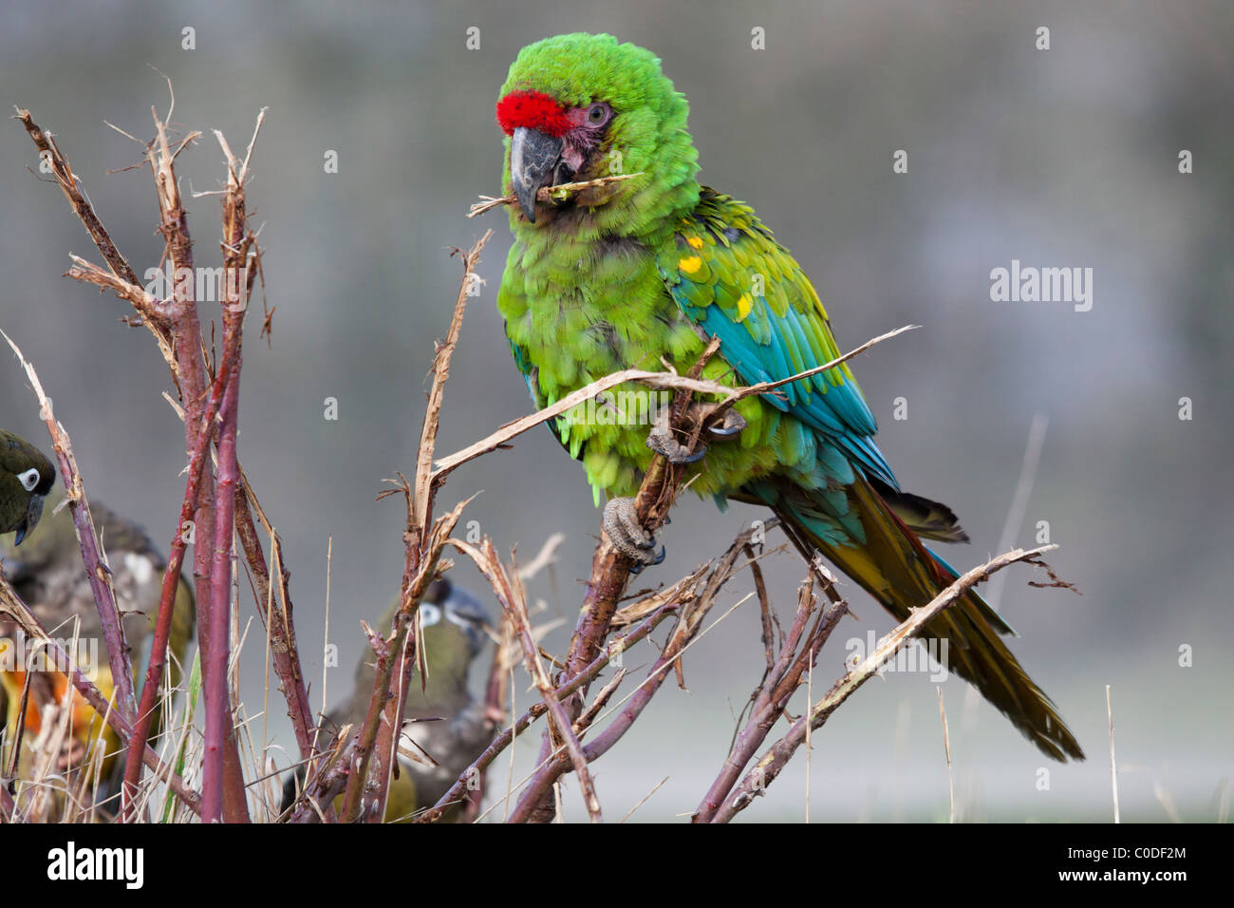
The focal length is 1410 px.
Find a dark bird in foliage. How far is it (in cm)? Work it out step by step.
Position in the image: (428, 705)
Edges: (386, 821), (465, 591)
Span in the image = √((465 - 386)² + (821 - 591)²) = 243 px
True span ≈ 21.4 cm
Distance = focal length × true span / span in the image = 1410 × 21.4 / 243 = 124.2 cm
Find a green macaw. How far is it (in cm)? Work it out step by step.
Position in the image: (699, 295)
Edges: (506, 83), (1049, 755)
Span in the image = √((1049 - 506)² + (755 - 83)²) = 864 px
True span ≈ 55.1 cm
Distance = focal length × true span / span in the image = 1410 × 55.1 / 864 = 89.9 cm
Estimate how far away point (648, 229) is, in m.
0.90
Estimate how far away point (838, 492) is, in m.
0.94
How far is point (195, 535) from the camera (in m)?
0.58
